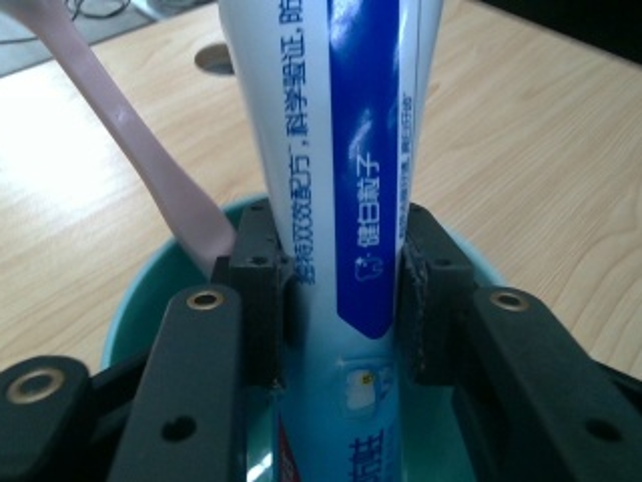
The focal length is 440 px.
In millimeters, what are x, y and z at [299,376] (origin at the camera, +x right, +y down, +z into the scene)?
(-4, 27, 86)

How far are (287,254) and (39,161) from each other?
0.24 meters

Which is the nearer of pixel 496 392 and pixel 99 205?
pixel 496 392

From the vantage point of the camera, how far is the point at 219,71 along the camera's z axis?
32.4cm

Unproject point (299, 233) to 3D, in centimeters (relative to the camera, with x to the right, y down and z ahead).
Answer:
(-0.4, -0.1, 7.9)

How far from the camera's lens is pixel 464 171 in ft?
0.89

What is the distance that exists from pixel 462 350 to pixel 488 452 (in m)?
0.02

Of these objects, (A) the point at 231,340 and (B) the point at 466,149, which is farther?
(B) the point at 466,149

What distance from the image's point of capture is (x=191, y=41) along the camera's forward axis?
13.67 inches

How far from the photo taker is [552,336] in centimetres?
6.7

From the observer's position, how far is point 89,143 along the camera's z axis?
265 mm

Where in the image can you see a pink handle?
[129, 141]

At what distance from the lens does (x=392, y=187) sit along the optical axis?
0.252ft

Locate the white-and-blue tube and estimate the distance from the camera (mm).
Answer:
[352, 151], 73 mm

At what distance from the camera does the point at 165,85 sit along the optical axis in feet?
1.01

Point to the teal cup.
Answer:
(129, 302)

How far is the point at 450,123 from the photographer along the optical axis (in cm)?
30.2

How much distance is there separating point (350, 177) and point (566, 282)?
19.5 centimetres

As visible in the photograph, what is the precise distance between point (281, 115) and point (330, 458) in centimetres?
6.7
